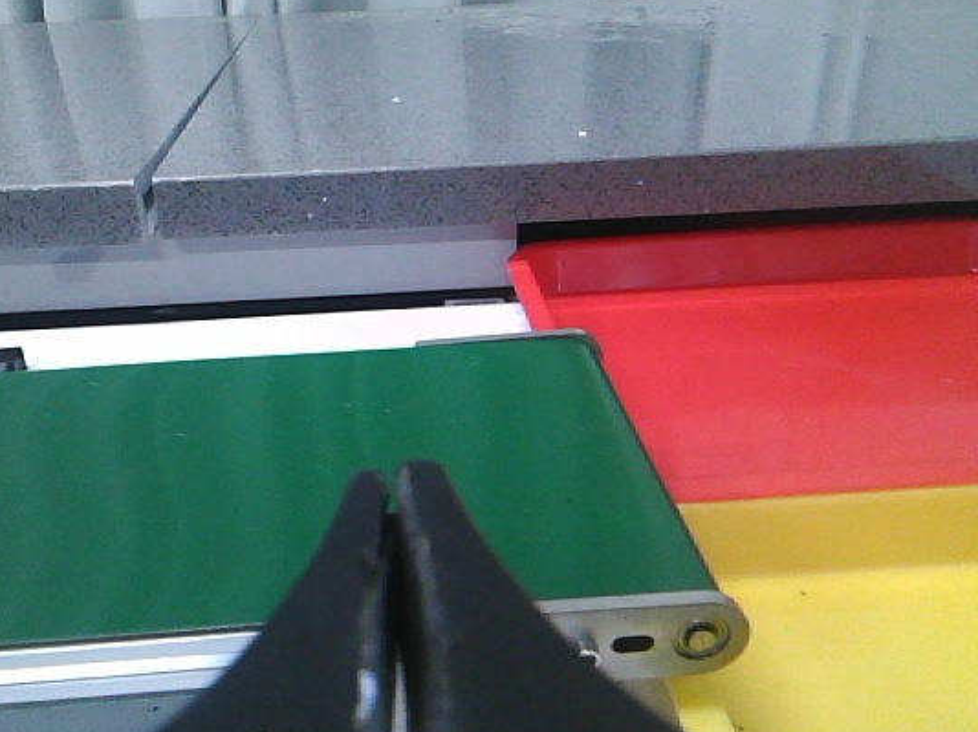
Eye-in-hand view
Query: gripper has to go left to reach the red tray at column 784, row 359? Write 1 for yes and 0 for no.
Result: 0
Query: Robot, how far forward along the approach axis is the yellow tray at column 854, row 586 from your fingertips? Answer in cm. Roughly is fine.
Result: 17
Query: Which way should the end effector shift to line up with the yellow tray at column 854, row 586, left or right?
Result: right
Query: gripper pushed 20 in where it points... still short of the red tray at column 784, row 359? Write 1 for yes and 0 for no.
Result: 0
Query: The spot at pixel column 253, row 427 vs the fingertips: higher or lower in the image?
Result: higher
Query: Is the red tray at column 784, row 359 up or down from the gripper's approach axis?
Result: down
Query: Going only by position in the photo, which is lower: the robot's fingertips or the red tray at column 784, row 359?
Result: the robot's fingertips
